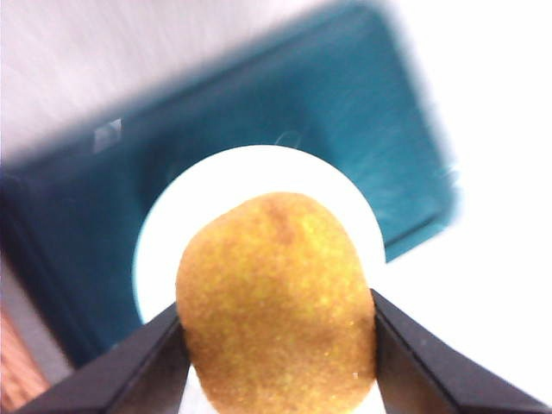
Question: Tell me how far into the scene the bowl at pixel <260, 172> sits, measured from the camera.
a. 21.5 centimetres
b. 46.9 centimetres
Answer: a

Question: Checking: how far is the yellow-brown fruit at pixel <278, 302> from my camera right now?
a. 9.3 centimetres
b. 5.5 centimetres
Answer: a

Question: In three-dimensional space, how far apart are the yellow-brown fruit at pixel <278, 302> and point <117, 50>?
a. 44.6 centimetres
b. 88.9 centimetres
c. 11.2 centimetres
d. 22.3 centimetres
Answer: d

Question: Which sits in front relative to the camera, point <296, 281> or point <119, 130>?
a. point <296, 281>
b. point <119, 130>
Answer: a

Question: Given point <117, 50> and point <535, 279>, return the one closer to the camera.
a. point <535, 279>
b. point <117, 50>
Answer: b

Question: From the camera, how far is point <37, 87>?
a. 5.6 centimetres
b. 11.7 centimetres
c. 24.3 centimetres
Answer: c

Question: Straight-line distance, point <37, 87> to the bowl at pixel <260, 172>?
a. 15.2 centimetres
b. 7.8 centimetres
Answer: a

